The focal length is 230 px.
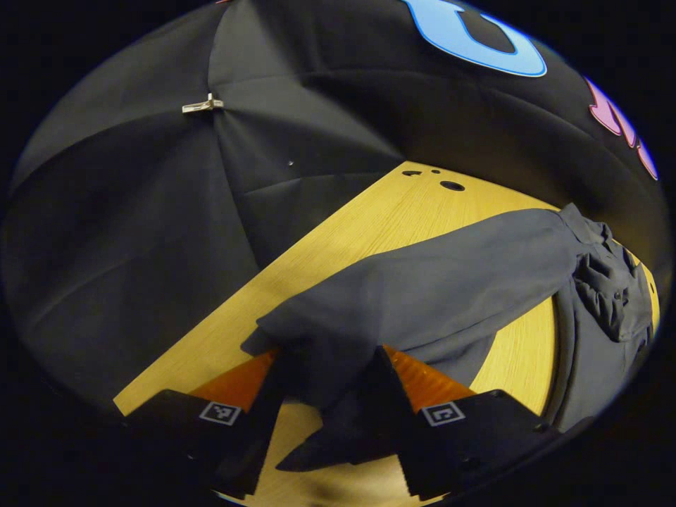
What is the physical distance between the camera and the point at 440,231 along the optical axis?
286mm

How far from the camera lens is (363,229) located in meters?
0.30

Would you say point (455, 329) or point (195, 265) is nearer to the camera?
point (455, 329)

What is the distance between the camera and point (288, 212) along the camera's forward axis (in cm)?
56.7

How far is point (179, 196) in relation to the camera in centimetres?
39.0

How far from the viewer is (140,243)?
0.35 m

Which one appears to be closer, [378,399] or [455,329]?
[378,399]

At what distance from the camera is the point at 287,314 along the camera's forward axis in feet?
0.53

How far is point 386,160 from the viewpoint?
0.54 metres

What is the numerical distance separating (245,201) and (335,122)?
313mm

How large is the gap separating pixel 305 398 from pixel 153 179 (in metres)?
0.51

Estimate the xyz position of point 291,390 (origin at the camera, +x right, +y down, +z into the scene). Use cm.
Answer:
(-3.0, 10.1, 11.9)

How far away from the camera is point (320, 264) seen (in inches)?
9.44

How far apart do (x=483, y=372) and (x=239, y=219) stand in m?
0.56

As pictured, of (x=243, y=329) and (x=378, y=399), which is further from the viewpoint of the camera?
(x=243, y=329)

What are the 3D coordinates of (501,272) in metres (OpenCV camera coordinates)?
(0.175, 0.021, 0.194)

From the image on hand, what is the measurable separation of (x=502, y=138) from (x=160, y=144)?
0.72 meters

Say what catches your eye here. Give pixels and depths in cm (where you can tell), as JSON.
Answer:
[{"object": "yellow wooden table", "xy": [369, 225], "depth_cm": 30.2}, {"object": "small metal clip", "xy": [202, 105]}, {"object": "grey shirt", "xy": [601, 338]}]
